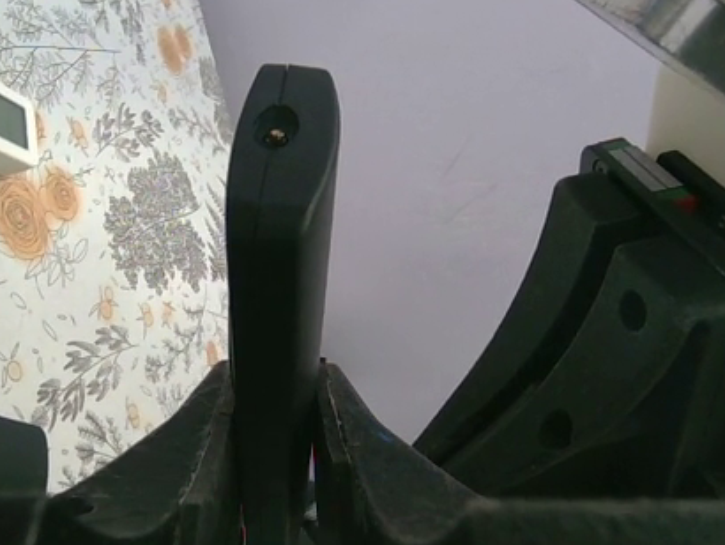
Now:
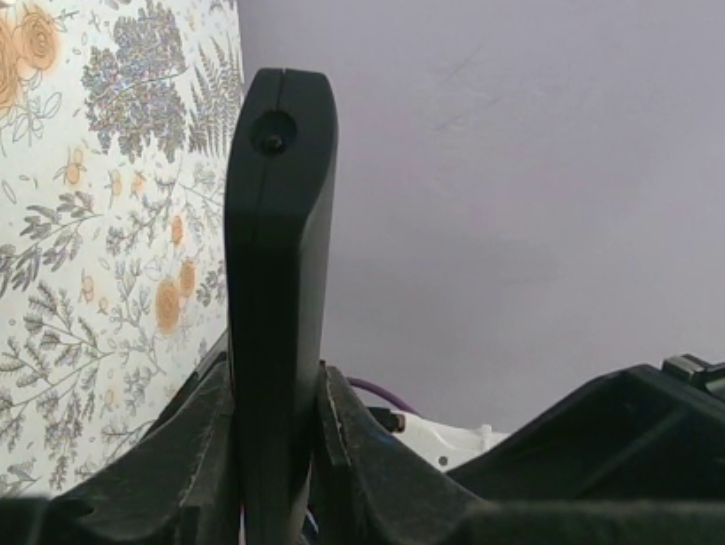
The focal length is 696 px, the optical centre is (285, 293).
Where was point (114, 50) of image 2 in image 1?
[130, 197]
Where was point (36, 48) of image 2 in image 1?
[60, 202]
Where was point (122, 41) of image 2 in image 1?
[137, 189]
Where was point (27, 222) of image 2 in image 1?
[69, 356]
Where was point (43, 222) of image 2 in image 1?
[83, 355]
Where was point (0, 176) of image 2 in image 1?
[40, 316]
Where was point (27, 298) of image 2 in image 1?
[76, 427]
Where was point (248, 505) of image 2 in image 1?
on the gripper
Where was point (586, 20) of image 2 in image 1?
[560, 99]
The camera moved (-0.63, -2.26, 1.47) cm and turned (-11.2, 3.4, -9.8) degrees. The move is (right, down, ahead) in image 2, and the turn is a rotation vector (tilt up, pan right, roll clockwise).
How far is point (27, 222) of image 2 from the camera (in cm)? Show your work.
Same point in image 1: (69, 356)
Lens distortion: small
With the camera's turn undone = (69, 356) rotated by (11.2, -3.4, 9.8) degrees = (25, 178)
Parallax in y = 178 − 222 = -44 px
Pixels from centre = 178 − 293 = -115 px
Depth = (focal length × move down − pixels from centre × move ahead) / parallax = (696 × (-2.26) − (-115) × 1.47) / (-44) = (-1572.96 − (-169.05)) / (-44) = -1403.91 / (-44) = 31.9 cm
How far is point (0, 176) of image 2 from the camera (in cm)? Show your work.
Same point in image 1: (40, 316)
Lens distortion: small
With the camera's turn undone = (40, 316) rotated by (11.2, -3.4, 9.8) degrees = (-1, 131)
Parallax in y = 131 − 176 = -45 px
Pixels from centre = 131 − 293 = -162 px
Depth = (focal length × move down − pixels from centre × move ahead) / parallax = (696 × (-2.26) − (-162) × 1.47) / (-45) = (-1572.96 − (-238.14)) / (-45) = -1334.82 / (-45) = 29.7 cm
